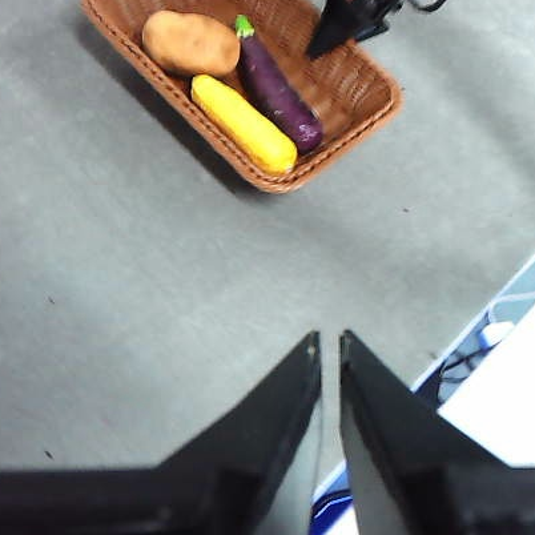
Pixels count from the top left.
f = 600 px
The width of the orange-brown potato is 2.5 in.
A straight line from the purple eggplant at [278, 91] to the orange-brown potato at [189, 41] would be 4.1 in long.
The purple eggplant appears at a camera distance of 24.2 in.
